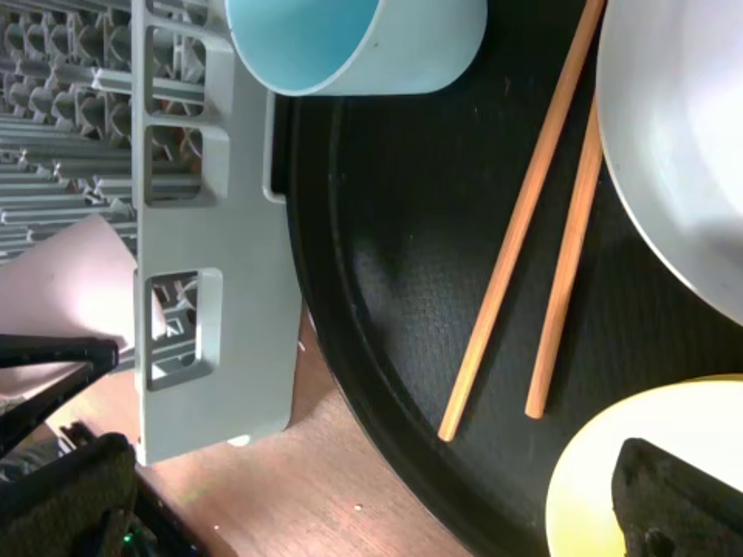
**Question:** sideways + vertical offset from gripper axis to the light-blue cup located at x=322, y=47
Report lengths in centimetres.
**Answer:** Left by 2.0 centimetres / up by 7.2 centimetres.

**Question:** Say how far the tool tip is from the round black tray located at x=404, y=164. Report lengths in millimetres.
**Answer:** 180 millimetres.

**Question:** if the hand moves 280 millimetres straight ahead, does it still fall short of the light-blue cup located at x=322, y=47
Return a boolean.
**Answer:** False

